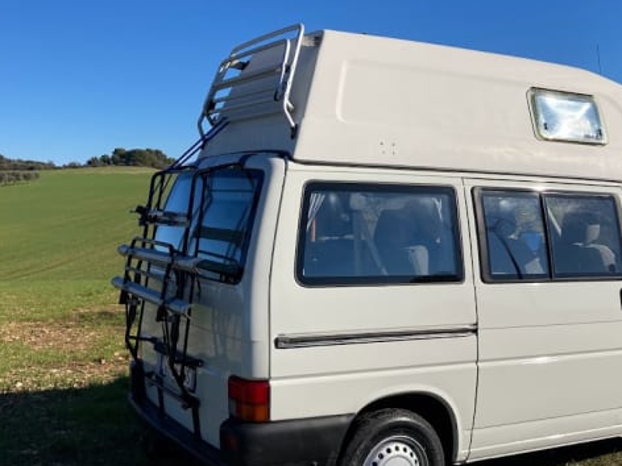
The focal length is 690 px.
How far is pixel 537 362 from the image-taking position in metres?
4.22

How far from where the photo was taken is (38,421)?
6145 millimetres

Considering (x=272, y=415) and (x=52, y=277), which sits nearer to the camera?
(x=272, y=415)

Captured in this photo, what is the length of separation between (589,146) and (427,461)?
2417 millimetres

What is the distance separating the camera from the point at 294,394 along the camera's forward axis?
139 inches

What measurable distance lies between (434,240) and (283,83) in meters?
1.25

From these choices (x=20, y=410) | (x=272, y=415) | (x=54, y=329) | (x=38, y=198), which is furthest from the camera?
(x=38, y=198)

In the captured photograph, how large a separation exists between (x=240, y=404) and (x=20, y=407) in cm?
394

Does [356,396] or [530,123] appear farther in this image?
[530,123]

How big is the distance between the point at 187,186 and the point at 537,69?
8.28 feet

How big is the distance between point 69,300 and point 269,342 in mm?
12032

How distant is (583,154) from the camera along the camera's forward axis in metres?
4.65

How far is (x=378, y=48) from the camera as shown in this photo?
13.5 ft

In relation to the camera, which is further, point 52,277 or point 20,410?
point 52,277

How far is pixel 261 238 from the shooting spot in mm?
3564

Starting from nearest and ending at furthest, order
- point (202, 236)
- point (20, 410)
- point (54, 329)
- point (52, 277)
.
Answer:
point (202, 236)
point (20, 410)
point (54, 329)
point (52, 277)

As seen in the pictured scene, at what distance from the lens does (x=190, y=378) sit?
407 centimetres

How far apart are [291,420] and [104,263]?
1347 inches

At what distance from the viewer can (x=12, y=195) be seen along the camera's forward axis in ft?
222

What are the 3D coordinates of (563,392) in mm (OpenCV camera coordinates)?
(1620, 1031, 4340)

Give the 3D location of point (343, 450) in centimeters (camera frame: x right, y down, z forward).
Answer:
(18, 118, 376)

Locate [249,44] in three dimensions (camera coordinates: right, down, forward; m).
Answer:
(-0.40, -1.25, 4.63)

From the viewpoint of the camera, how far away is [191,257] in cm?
401
